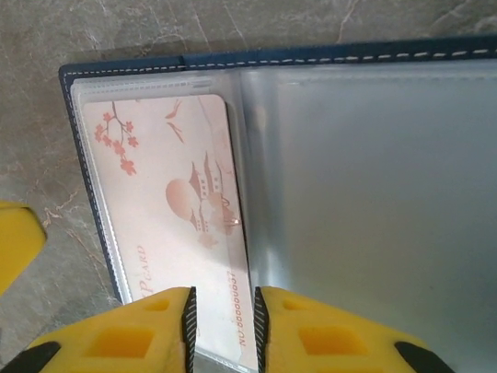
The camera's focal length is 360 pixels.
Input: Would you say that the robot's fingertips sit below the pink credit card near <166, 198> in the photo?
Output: Yes.
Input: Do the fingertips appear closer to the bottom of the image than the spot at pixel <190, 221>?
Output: Yes.
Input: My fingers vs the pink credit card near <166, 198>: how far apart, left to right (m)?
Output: The lateral offset of the pink credit card near <166, 198> from the gripper fingertips is 0.020 m to the left.
